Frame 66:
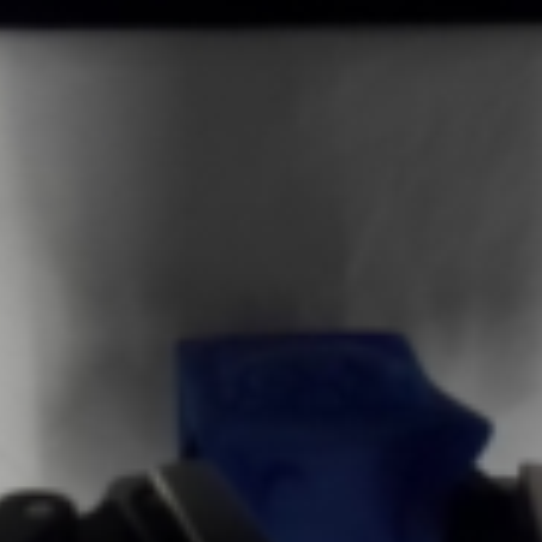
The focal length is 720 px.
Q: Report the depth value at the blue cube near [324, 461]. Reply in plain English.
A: The blue cube near [324, 461] sits about 12.7 centimetres away.
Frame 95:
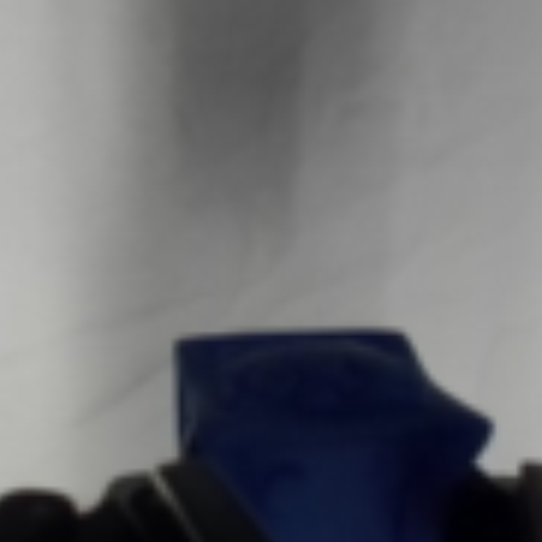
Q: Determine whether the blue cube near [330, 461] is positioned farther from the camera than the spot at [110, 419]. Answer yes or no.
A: no
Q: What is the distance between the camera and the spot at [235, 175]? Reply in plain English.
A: 39.0 centimetres.
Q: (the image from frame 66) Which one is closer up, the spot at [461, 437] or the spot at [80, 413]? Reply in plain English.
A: That's the spot at [461, 437].
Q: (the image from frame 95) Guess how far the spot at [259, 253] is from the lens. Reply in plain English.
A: 39.7 centimetres from the camera.
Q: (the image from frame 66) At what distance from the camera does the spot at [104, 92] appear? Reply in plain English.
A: I'd say 17.5 centimetres.
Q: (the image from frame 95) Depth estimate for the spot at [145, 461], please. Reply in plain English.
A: Estimated at 40.1 centimetres.
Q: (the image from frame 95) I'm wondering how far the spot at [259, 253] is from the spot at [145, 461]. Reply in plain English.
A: About 13.5 centimetres, straight-line.
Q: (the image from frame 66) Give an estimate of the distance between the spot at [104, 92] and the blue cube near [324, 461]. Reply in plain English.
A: Somewhere around 10.4 centimetres.
